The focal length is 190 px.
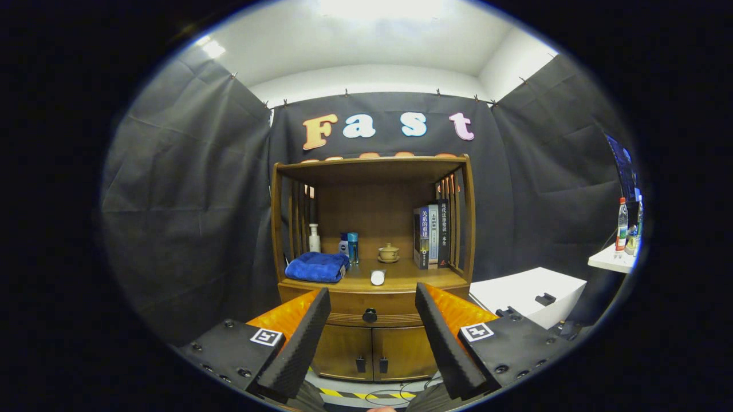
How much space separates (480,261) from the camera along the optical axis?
116.6 cm

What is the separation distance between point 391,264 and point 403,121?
1.25m

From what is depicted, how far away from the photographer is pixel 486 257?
3.804 feet

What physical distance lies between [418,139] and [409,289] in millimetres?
1253

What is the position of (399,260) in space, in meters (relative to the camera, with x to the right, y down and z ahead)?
(0.119, 0.232, 0.775)

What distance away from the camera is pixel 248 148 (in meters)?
1.09

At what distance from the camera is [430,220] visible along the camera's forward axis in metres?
0.63

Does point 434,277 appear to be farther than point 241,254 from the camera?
No

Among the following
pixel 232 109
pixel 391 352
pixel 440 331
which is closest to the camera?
pixel 440 331

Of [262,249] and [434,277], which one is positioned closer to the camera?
[434,277]

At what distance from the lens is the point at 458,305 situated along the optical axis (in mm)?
98

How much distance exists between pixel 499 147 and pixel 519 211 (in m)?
0.62

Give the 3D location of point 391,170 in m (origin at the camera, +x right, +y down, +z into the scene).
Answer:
(0.065, -0.163, 0.600)

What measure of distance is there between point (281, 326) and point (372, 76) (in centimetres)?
219.5

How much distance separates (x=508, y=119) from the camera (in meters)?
1.16

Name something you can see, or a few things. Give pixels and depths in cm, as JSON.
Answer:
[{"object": "folded blue towel", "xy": [315, 266], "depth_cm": 53.3}, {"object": "dark round knob", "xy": [370, 315], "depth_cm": 44.4}, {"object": "blue bottle", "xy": [353, 247], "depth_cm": 73.5}, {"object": "white pump bottle", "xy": [314, 238], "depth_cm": 73.5}, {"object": "small white cylinder", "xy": [377, 277], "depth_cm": 50.2}, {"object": "small lidded teacup", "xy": [387, 252], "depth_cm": 74.1}]

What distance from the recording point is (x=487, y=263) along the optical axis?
1155 millimetres

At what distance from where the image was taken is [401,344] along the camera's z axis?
17.51 inches
